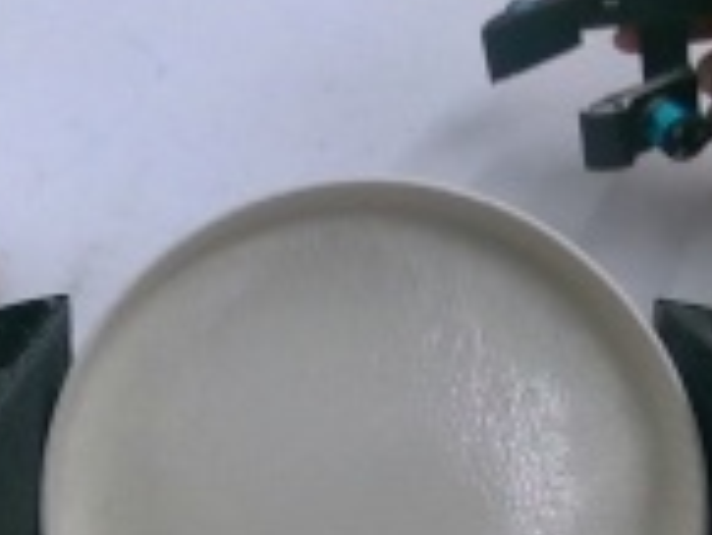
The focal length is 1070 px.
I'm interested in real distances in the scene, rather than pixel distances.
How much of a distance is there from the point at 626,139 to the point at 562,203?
0.08 meters

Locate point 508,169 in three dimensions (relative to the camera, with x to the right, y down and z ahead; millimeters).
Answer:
(61, -39, 453)

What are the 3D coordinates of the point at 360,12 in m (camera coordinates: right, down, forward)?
(0.001, -0.126, 0.547)

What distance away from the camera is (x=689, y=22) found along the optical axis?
417 millimetres

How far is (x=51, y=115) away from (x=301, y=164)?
0.335 feet

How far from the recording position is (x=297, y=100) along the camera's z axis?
467 millimetres

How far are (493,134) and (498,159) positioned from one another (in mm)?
20

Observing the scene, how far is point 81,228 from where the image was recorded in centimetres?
37.2

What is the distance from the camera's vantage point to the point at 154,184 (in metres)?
0.40

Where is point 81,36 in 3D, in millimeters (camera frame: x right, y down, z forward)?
(-124, -103, 480)

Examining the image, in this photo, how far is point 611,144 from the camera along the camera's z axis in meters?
0.36

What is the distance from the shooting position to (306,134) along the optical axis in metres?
0.45

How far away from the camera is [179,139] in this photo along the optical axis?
426mm

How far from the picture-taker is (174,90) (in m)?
0.46

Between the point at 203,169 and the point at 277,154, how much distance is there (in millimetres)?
33

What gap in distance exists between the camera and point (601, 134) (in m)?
0.36
